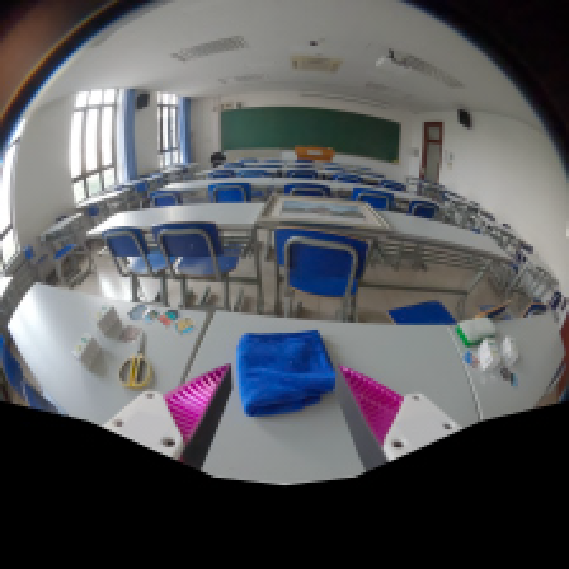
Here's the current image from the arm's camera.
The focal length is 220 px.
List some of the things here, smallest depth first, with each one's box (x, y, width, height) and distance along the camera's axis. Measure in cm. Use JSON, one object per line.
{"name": "blue towel", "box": [236, 330, 99, 87], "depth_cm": 34.9}
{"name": "yellow scissors", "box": [119, 330, 33, 59], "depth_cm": 35.1}
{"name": "small white box", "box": [97, 305, 22, 28], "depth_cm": 42.6}
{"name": "blue chair", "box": [274, 229, 94, 91], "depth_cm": 93.9}
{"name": "blue chair", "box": [389, 300, 68, 25], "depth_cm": 99.5}
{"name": "blue chair", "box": [102, 226, 66, 79], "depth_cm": 104.1}
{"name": "blue chair", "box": [152, 221, 89, 89], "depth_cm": 104.6}
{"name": "blue chair", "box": [284, 183, 46, 15], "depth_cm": 167.3}
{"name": "blue chair", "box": [409, 201, 30, 17], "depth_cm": 168.7}
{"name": "blue chair", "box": [150, 191, 33, 17], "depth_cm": 170.0}
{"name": "blue chair", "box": [351, 188, 43, 23], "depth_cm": 170.3}
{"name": "blue chair", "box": [208, 183, 43, 20], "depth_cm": 179.0}
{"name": "blue curtain", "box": [178, 97, 13, 66], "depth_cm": 484.9}
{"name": "green chalkboard", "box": [221, 107, 180, 56], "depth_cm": 541.5}

